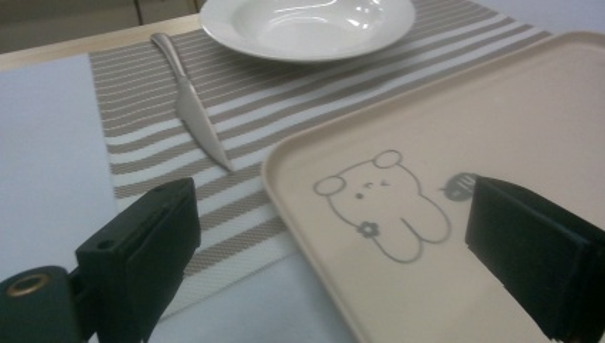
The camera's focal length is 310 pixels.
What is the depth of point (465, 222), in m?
0.181
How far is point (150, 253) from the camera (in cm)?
6.8
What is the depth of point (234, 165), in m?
0.214
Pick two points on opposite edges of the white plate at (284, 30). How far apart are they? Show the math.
True size ≈ 18.0 cm
Edge pixels: (206, 30), (408, 30)
Size in the image = 408 - 206 = 202 px
